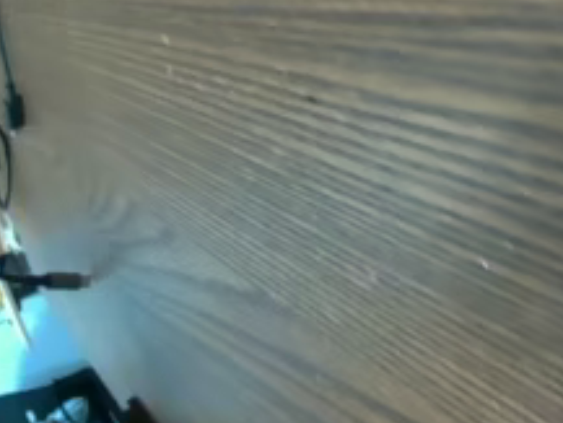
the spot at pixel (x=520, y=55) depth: 12.0 centimeters
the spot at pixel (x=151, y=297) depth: 39.2 centimeters
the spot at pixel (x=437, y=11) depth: 13.1 centimeters
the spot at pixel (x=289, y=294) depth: 23.6 centimeters
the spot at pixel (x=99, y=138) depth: 35.7 centimeters
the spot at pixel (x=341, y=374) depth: 22.7 centimeters
